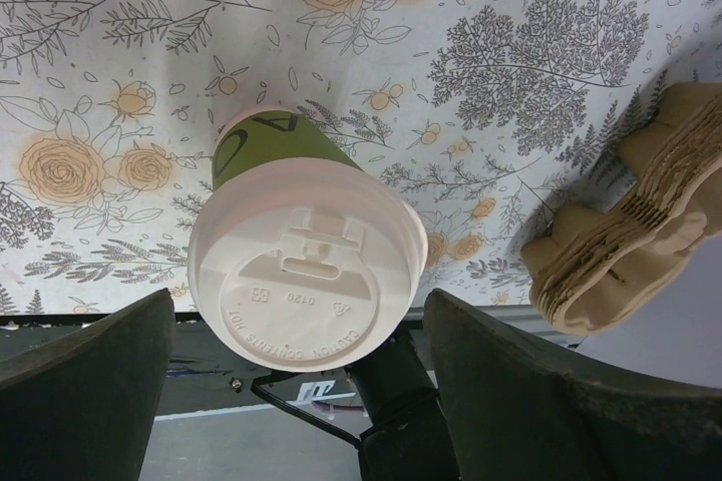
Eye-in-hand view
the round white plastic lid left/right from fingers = 3 mm right
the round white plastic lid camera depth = 127 mm
